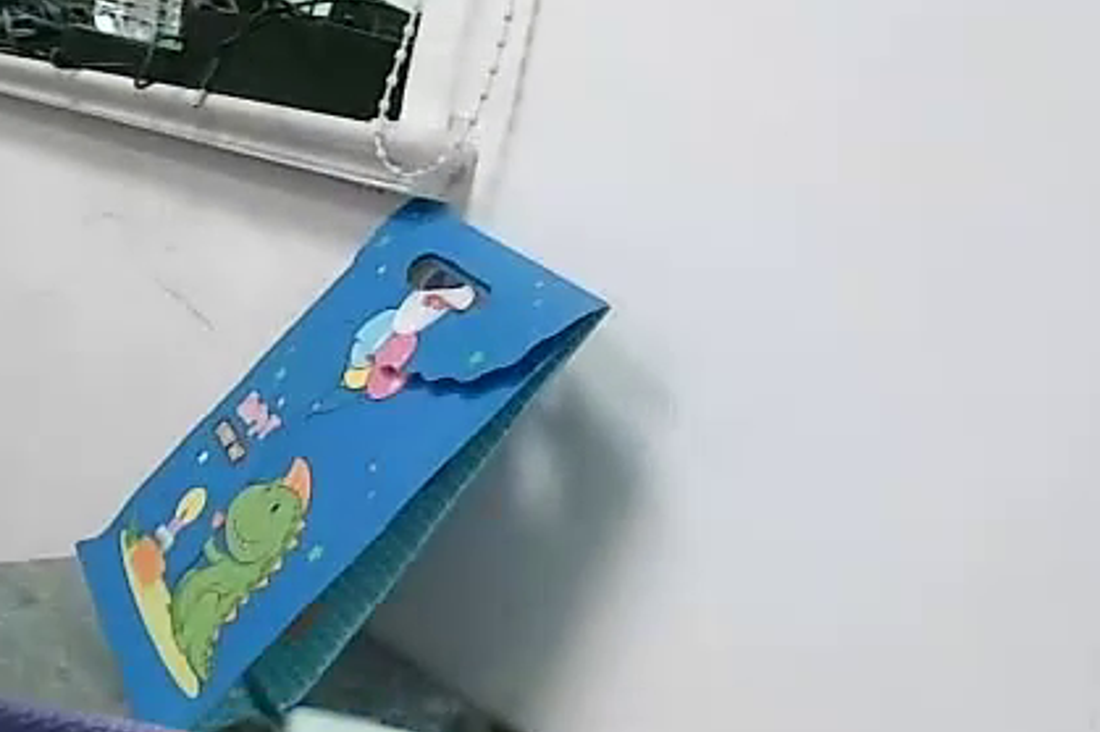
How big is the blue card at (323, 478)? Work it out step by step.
True span ≈ 25.4 cm
Opposite edges: (124, 688), (531, 260)
Apparent span = √((531 − 124)² + (688 − 260)²) = 591 px
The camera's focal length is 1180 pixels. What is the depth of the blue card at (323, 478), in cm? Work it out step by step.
Distance = focal length × true span ÷ apparent span = 1180 × 25.4 ÷ 591 = 50.7 cm
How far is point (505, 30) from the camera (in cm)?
58.0
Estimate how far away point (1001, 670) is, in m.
0.435
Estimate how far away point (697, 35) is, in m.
0.508
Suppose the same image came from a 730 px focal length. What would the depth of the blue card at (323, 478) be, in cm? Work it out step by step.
Distance = focal length × true span ÷ apparent span = 730 × 25.4 ÷ 591 = 31.4 cm
